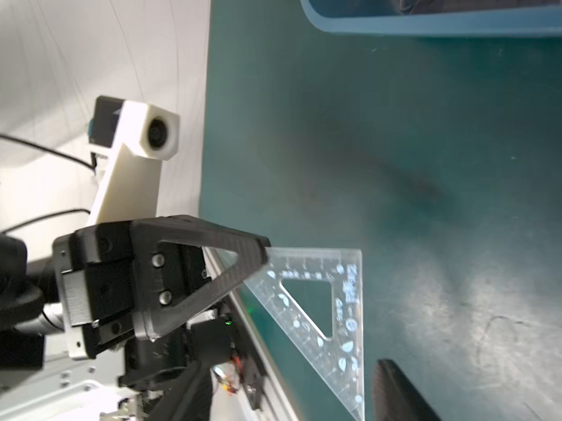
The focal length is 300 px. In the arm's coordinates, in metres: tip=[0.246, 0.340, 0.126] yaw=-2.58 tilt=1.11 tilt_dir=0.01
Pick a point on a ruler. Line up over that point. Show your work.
Ruler: at (347, 320)
Going straight down, the gripper lands at: (484, 322)
Offset right in the image ≈ -0.024 m
Offset up in the image ≈ 0.005 m
Image right, in the arm's axes = (cos(yaw), sin(yaw)) = (cos(-2.58), sin(-2.58)) = (-0.846, -0.533)
Image up, in the arm's axes = (-sin(yaw), cos(yaw)) = (0.533, -0.846)
Move = offset right * image right + offset up * image up = -0.024 * (-0.846, -0.533) + 0.005 * (0.533, -0.846) = (0.023, 0.009) m
New position = tip + move = (0.246, 0.340) + (0.023, 0.009) = (0.269, 0.349) m
Length of the move = sqrt(0.023^2 + 0.009^2) = 0.025 m
Already lined up (within 0.02 m)? 0.025 >= 0.02, so no
